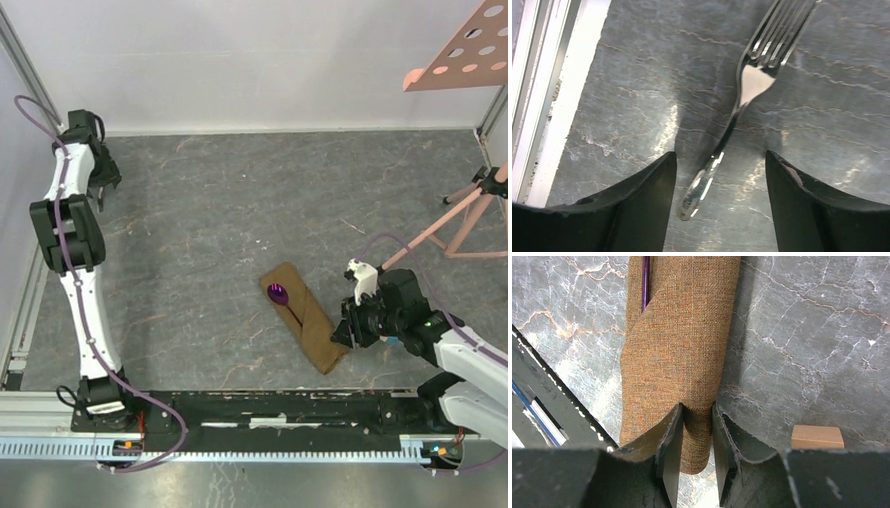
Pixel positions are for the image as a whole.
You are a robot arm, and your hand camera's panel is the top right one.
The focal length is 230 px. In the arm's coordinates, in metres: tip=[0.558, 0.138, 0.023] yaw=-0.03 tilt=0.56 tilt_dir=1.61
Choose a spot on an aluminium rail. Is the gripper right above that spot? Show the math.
Aluminium rail: at (541, 78)
Going straight down, the gripper lands at: (720, 152)
Gap right in the image ≈ -0.113 m
Gap up in the image ≈ 0.049 m
Image right, in the arm's axes = (cos(yaw), sin(yaw)) = (cos(-0.03), sin(-0.03)) = (1.000, -0.030)
Image up, in the arm's axes = (-sin(yaw), cos(yaw)) = (0.030, 1.000)
Move = gap right · image right + gap up · image up = -0.113 · (1.000, -0.030) + 0.049 · (0.030, 1.000) = (-0.112, 0.052) m
New position = tip + move = (0.558, 0.138) + (-0.112, 0.052) = (0.446, 0.190) m
Distance to move = √((-0.112)² + 0.052²) = 0.123 m
Lined up (within 0.02 m)? 0.123 ≥ 0.02, so no
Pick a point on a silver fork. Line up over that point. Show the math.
Silver fork: at (743, 89)
Going straight down, the gripper lands at: (720, 152)
Gap right in the image ≈ 0.015 m
Gap up in the image ≈ 0.042 m
Image right, in the arm's axes = (cos(yaw), sin(yaw)) = (cos(-0.03), sin(-0.03)) = (1.000, -0.030)
Image up, in the arm's axes = (-sin(yaw), cos(yaw)) = (0.030, 1.000)
Move = gap right · image right + gap up · image up = 0.015 · (1.000, -0.030) + 0.042 · (0.030, 1.000) = (0.016, 0.042) m
New position = tip + move = (0.558, 0.138) + (0.016, 0.042) = (0.574, 0.180) m
Distance to move = √(0.016² + 0.042²) = 0.045 m
Lined up to begin with (within 0.02 m)? 0.045 ≥ 0.02, so no
